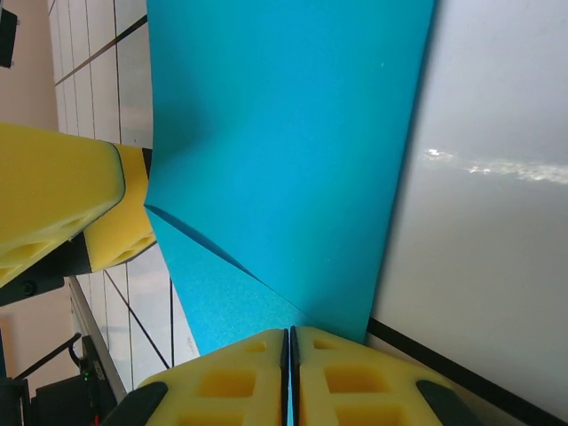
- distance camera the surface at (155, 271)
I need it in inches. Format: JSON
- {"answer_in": 8.5}
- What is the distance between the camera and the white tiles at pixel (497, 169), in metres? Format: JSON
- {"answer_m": 0.058}
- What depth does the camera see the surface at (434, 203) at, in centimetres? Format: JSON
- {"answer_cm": 6.8}
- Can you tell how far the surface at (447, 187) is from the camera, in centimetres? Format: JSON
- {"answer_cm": 6.5}
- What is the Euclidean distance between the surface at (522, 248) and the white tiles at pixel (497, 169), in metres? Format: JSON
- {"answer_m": 0.013}
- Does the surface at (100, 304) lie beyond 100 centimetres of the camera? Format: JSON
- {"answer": false}
